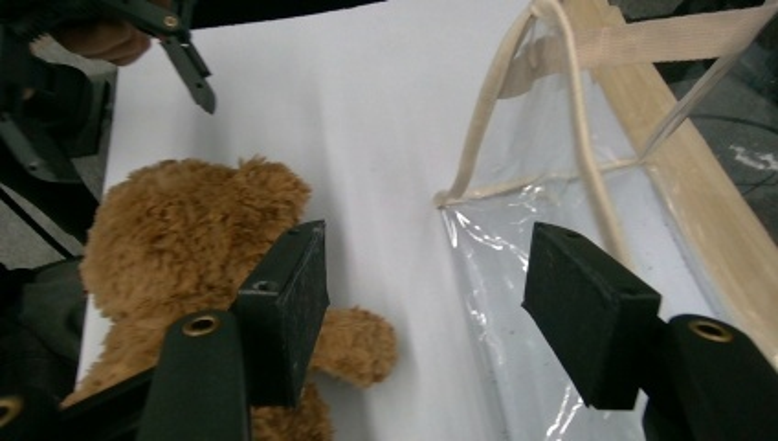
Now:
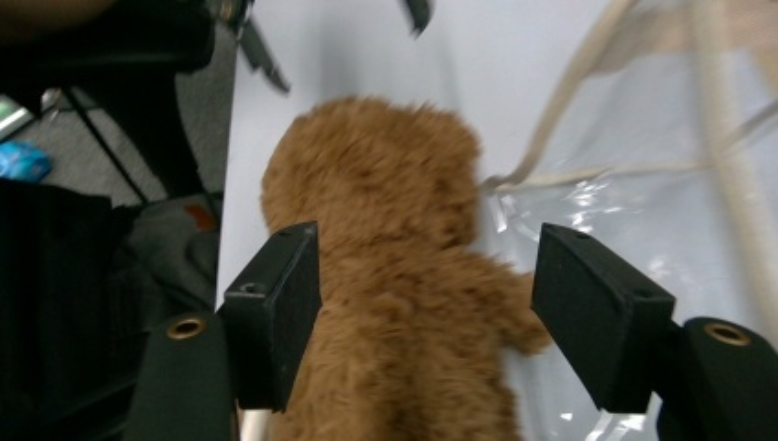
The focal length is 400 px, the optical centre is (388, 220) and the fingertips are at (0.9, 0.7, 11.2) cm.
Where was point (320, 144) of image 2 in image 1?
[120, 213]
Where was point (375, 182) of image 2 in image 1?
[166, 245]
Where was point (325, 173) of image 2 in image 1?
[123, 240]
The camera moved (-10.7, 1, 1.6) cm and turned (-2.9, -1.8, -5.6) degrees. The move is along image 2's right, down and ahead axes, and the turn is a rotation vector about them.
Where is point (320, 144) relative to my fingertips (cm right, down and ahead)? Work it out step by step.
Same point in image 1: (120, 213)
Lens distortion: small
Corrected for the turn = (120, 213) rotated by (2.9, 1.8, 5.6) degrees = (140, 168)
Disparity in x = 140 - 320 = -180 px
Pixels from centre = 140 - 388 = -248 px
Depth = (focal length * move right - pixels from centre * move ahead) / disparity = (400 * (-10.7) - (-248) * 1.6) / (-180) = (-4280 - (-396.8)) / (-180) = -3883.2 / (-180) = 21.6 cm
Right of the camera = (x - centre x) * depth / focal length = (320 - 388) * 21.6 / 400 = -3.7 cm
Down from the camera = (y - centre y) * depth / focal length = (144 - 220) * 21.6 / 400 = -4.1 cm
From the fingertips = (right, down, depth) - fingertips = (-3.7, -4.1, 21.6) - (0.9, 0.7, 11.2) = (-4.6, -4.8, 10.4) cm
Would the fingertips close on that exact spot? no
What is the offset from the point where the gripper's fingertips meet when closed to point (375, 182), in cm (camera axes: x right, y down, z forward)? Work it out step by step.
Same point in image 1: (166, 245)
Lens distortion: small
Corrected for the turn = (166, 245) rotated by (2.9, 1.8, 5.6) degrees = (182, 204)
Disparity in x = 182 - 375 = -193 px
Pixels from centre = 182 - 388 = -206 px
Depth = (focal length * move right - pixels from centre * move ahead) / disparity = (400 * (-10.7) - (-206) * 1.6) / (-193) = (-4280 - (-329.6)) / (-193) = -3950.4 / (-193) = 20.5 cm
Right of the camera = (x - centre x) * depth / focal length = (375 - 388) * 20.5 / 400 = -0.7 cm
Down from the camera = (y - centre y) * depth / focal length = (182 - 220) * 20.5 / 400 = -1.9 cm
From the fingertips = (right, down, depth) - fingertips = (-0.7, -1.9, 20.5) - (0.9, 0.7, 11.2) = (-1.6, -2.6, 9.3) cm
Would the fingertips close on that exact spot? no
